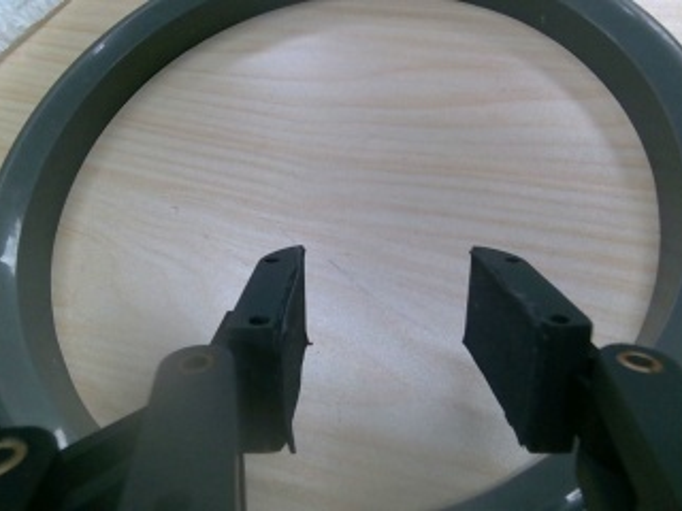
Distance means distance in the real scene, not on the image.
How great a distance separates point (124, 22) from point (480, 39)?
0.522 ft

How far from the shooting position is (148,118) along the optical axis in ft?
0.683

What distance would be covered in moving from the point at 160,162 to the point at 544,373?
0.567 feet

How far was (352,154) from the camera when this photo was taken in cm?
18.0

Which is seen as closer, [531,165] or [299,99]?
[531,165]

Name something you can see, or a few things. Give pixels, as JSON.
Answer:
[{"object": "grey ring", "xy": [13, 245]}]

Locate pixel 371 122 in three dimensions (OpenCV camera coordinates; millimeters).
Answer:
(13, -54, 186)

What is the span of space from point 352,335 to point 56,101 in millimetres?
159

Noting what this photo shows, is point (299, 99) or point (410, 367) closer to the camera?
point (410, 367)

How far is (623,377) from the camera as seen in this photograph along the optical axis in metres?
0.062

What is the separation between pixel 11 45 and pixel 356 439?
0.913 ft

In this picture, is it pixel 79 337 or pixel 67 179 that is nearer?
pixel 79 337

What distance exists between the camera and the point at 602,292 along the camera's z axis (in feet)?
0.461

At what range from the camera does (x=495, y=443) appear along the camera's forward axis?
127 mm

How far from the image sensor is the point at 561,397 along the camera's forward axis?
0.238 ft

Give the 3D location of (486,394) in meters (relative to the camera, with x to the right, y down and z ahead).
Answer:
(0.042, 0.040, 0.133)

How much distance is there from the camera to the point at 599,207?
15.3 centimetres

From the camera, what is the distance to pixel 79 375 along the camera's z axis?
157 millimetres
